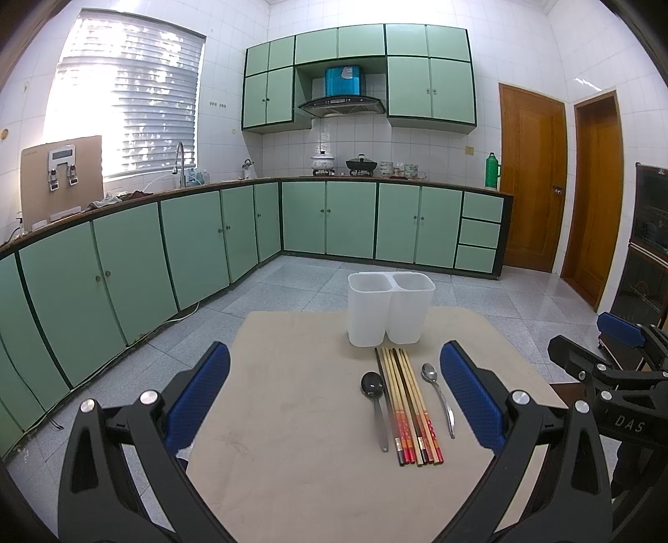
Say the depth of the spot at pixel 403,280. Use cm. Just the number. 47.2
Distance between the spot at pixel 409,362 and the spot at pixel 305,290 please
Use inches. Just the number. 58.0
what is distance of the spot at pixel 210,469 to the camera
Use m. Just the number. 0.213
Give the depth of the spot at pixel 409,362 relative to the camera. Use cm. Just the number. 41.7
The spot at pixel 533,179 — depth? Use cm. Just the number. 201.4
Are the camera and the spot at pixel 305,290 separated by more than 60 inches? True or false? True
